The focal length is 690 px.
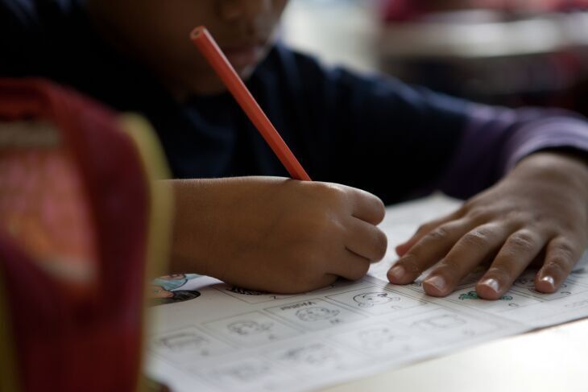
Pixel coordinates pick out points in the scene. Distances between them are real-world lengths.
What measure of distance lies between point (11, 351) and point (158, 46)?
52 cm

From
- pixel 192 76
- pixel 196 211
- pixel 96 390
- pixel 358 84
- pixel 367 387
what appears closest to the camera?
pixel 96 390

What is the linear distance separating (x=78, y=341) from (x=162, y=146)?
1.87 feet

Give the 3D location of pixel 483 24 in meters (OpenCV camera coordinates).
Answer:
(0.59, -0.53, 2.15)

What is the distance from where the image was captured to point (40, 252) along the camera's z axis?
0.79 feet

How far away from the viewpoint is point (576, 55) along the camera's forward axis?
6.62 ft

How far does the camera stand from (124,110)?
2.54 ft

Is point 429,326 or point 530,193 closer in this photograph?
point 429,326

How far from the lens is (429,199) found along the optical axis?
2.59ft

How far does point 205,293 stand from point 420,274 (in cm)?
15

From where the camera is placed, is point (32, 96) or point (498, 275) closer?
point (32, 96)

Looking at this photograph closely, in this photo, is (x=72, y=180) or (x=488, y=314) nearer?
(x=72, y=180)

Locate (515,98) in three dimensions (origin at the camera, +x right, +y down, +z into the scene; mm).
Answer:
(623, -273, 1949)

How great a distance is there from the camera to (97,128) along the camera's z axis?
22 cm

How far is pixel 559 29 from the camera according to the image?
2.12 meters

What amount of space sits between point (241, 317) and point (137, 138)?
19 centimetres

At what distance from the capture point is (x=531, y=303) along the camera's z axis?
1.43 feet

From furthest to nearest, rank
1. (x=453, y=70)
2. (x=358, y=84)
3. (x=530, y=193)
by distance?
(x=453, y=70)
(x=358, y=84)
(x=530, y=193)

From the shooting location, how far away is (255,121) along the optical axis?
0.48m

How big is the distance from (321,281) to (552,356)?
164mm

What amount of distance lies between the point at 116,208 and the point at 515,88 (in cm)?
195

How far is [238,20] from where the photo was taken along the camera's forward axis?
2.11 ft

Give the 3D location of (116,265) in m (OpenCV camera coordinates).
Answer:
(-0.06, 0.02, 0.23)
